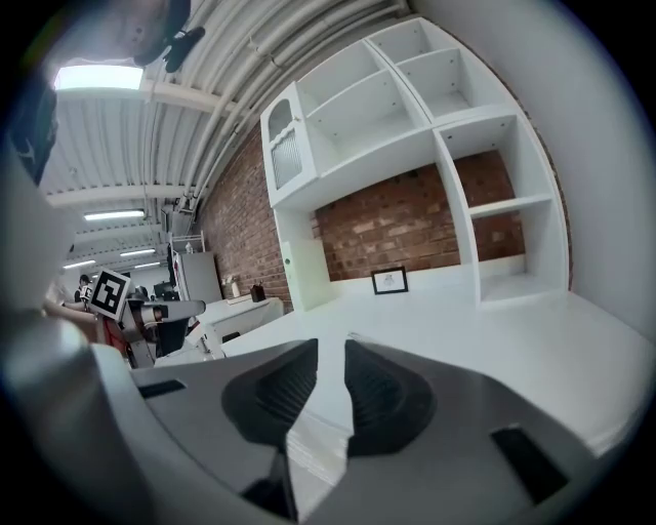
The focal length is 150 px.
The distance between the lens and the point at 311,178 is 0.532 m.
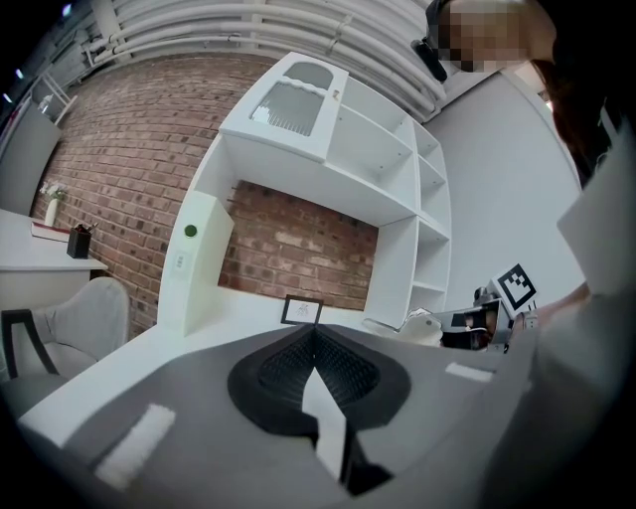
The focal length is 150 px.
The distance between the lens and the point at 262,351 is 0.062 m.
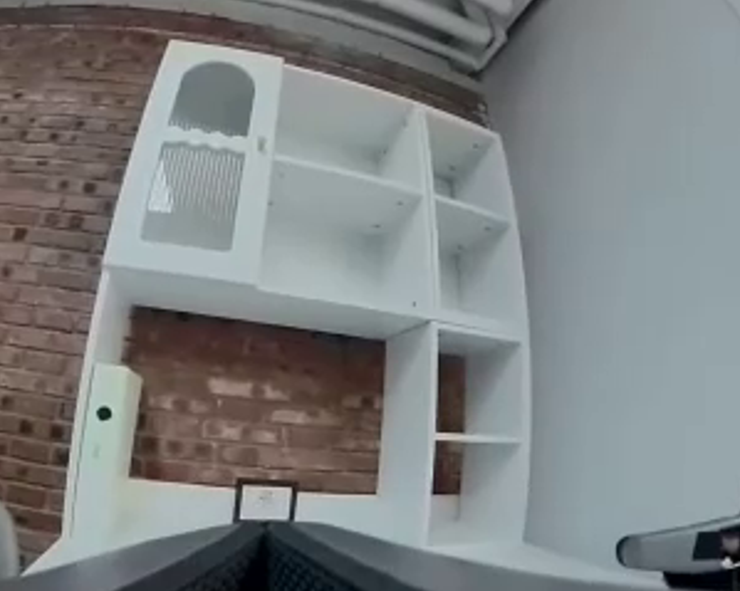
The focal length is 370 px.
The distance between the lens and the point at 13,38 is 0.899 m.
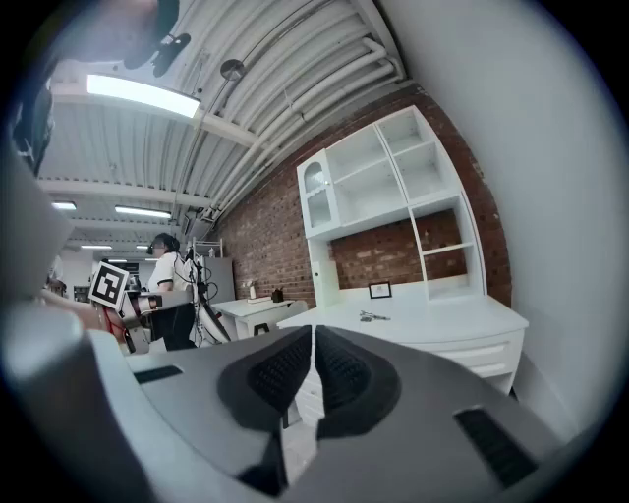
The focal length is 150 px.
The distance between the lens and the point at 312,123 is 1.346 m.
